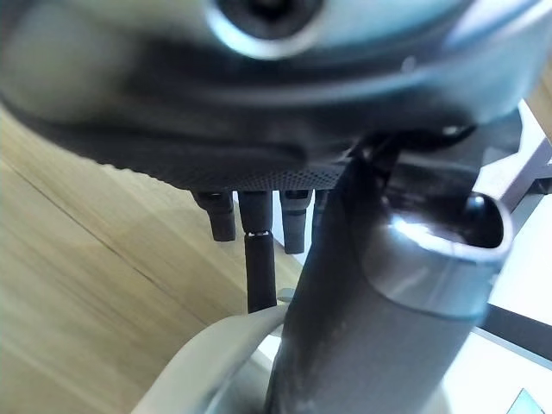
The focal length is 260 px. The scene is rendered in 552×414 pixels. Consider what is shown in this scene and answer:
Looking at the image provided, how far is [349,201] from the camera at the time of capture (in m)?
0.060

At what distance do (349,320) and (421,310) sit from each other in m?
0.015

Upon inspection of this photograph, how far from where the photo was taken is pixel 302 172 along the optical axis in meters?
0.076

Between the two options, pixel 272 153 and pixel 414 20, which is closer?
pixel 414 20

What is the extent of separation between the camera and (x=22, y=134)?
17.7 cm

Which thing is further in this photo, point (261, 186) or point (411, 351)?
point (261, 186)

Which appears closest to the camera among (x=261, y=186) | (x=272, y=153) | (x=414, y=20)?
(x=414, y=20)

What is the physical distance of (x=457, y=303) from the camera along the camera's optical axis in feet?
0.173

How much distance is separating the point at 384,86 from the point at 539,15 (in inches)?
0.91

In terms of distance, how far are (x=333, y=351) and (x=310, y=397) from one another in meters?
0.018

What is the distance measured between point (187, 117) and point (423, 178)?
51mm

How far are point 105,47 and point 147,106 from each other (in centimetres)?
1.0

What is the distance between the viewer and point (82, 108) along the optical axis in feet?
0.167

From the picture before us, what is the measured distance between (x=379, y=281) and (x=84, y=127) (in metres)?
0.069

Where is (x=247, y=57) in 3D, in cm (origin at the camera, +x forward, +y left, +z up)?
(4.3, 0.7, 2.7)

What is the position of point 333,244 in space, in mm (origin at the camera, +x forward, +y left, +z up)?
(62, -11, -6)

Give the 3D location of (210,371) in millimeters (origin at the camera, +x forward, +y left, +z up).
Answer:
(91, 27, -53)

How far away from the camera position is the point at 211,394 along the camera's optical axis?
8.2cm

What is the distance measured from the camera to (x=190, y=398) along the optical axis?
8.2cm

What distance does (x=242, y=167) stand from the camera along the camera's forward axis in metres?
0.071

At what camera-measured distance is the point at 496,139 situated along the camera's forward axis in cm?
5.6

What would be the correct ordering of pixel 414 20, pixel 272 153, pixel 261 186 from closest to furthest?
1. pixel 414 20
2. pixel 272 153
3. pixel 261 186
